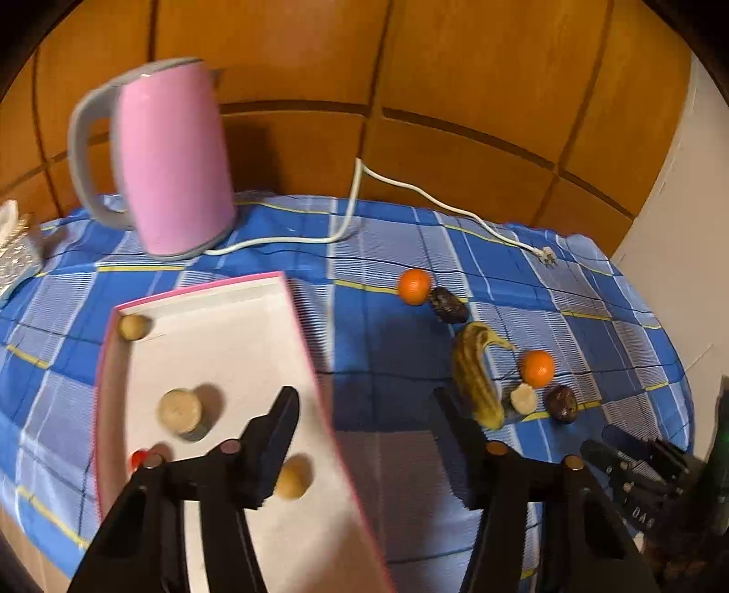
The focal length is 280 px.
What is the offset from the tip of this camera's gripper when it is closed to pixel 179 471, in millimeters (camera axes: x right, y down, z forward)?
(-55, 11, -69)

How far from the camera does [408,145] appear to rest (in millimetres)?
397

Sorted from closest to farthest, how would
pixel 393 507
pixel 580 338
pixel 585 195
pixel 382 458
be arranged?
1. pixel 393 507
2. pixel 382 458
3. pixel 580 338
4. pixel 585 195

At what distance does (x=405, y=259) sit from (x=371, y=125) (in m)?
0.236

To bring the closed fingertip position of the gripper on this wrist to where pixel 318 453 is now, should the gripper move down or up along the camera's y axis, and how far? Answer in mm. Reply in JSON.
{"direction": "down", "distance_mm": 64}

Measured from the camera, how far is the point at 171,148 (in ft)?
0.645

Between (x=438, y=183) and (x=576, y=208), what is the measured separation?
35.9 centimetres

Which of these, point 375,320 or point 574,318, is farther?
point 574,318

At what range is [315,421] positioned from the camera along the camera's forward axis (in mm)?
201

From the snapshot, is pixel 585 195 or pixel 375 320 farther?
pixel 585 195

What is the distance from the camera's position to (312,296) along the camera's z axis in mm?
284

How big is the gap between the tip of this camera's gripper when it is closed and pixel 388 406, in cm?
10.2

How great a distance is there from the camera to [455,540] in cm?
15.2

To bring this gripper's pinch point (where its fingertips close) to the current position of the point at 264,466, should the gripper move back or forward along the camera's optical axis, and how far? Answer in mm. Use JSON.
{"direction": "back", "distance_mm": 61}

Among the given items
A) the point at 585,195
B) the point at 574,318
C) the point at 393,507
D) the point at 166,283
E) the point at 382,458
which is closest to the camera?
the point at 393,507

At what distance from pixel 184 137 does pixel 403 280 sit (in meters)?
0.284

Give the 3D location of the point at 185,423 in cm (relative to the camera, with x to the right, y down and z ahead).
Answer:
(-12.3, 7.3, 15.7)

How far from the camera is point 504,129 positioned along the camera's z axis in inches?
14.15

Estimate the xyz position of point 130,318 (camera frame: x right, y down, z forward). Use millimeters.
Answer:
(-225, 1, 204)

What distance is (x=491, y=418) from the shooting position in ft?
0.705

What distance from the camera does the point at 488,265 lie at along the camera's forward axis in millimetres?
388

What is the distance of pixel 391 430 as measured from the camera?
209 millimetres

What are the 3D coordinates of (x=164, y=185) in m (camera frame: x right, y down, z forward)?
(-0.211, -0.141, 0.218)

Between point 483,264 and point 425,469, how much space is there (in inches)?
12.02

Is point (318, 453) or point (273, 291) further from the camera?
point (273, 291)

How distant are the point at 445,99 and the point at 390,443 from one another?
0.472 m

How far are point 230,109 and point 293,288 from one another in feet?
1.085
